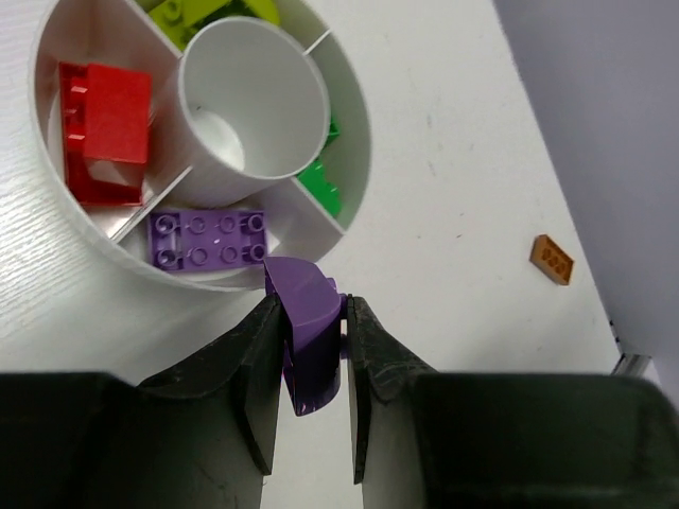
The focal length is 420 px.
<question>Estimate the real-world distance between the spot at x=599, y=362 and the round white dish located at x=218, y=138.</question>
<answer>54.4 cm</answer>
<question>I want the depth gap: how far behind the red brick located at x=101, y=133 is the round white dish located at x=218, y=138?</question>
<answer>9.6 cm</answer>
<question>does the camera sit more than 10 cm from the spot at x=93, y=79</question>
<answer>Yes</answer>
<question>Which is more close to camera, the spot at x=599, y=362 or the flat purple brick located at x=207, y=239?</question>
<answer>The flat purple brick located at x=207, y=239</answer>
<question>The spot at x=359, y=223 is how far from the spot at x=251, y=16?</question>
<answer>17.4 cm</answer>
<question>What's the spatial distance between the flat purple brick located at x=207, y=239 and the red brick located at x=101, y=133?</question>
<answer>8.3 cm</answer>
